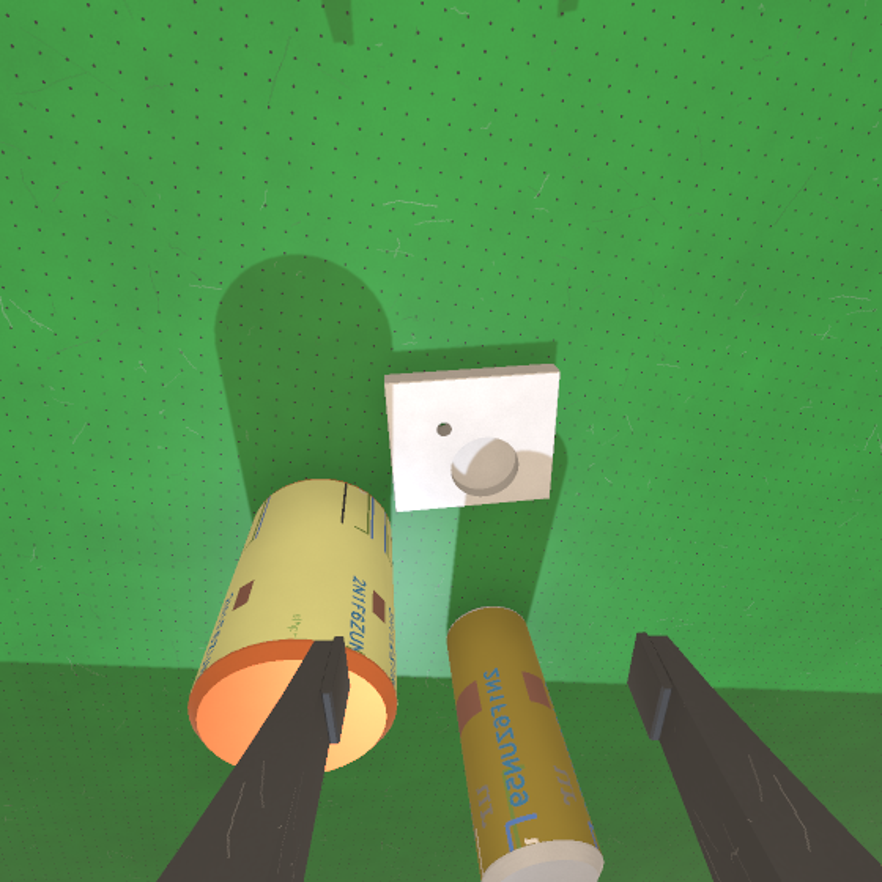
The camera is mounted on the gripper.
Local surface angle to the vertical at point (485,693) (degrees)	0
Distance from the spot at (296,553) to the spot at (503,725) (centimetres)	13.5
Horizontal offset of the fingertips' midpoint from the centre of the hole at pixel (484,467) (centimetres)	3.9
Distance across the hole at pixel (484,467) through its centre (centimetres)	3.5
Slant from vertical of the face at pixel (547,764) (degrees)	0
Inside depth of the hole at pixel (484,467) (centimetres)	0.7
